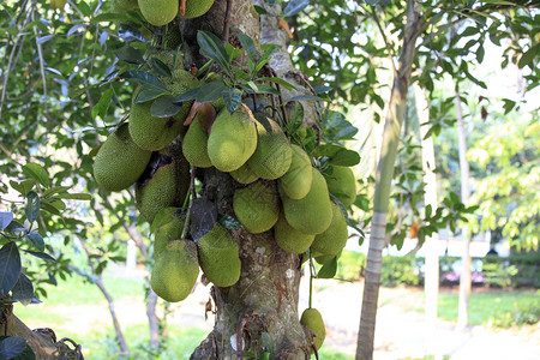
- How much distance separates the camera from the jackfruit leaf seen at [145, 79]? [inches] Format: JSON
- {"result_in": 90}
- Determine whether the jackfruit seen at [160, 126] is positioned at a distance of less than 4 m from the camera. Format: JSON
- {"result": true}
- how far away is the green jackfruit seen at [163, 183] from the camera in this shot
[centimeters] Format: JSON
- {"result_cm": 253}
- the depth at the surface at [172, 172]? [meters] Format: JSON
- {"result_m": 2.55}
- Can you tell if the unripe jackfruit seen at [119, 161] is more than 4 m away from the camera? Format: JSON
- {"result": false}
